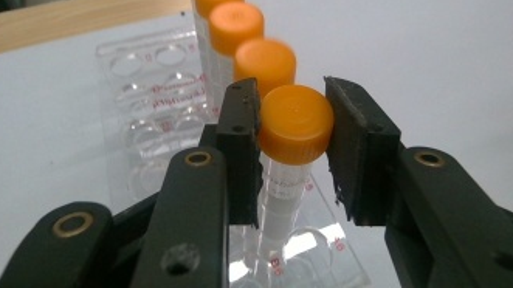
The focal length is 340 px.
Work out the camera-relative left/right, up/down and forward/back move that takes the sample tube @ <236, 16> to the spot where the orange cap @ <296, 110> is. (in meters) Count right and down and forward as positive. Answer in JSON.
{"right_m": 0.018, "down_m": 0.034, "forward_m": -0.036}
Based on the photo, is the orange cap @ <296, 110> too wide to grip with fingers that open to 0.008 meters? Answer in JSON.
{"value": true}
